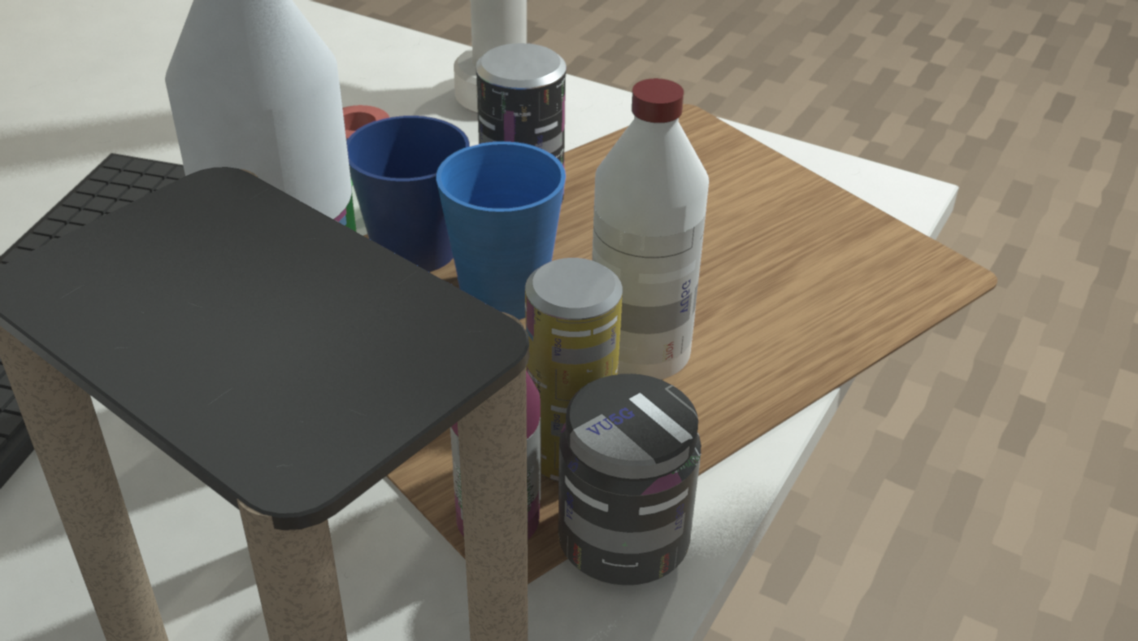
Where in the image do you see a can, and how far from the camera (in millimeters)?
[569, 340], 644 millimeters

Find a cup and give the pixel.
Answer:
[404,202]

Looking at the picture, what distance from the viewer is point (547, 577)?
668mm

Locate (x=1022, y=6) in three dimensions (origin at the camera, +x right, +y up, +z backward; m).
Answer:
(1.132, 0.782, -2.996)

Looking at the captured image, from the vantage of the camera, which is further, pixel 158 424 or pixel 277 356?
pixel 277 356

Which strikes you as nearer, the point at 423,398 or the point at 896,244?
the point at 423,398

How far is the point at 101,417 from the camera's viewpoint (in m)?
0.761

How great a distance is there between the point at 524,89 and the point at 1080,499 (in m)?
1.222

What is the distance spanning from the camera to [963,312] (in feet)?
6.694

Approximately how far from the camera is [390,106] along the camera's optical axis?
107.4 centimetres

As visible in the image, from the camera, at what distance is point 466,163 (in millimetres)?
824

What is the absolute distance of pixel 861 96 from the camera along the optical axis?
262.4cm

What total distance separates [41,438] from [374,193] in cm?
36.3

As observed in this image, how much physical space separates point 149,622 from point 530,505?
20.6cm

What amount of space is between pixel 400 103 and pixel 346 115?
0.069 metres

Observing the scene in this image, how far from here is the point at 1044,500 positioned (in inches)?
67.32

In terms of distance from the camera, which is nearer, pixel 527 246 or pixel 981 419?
pixel 527 246

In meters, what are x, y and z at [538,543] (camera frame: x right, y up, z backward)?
(-0.017, -0.127, -0.683)

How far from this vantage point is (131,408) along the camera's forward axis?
0.417 m
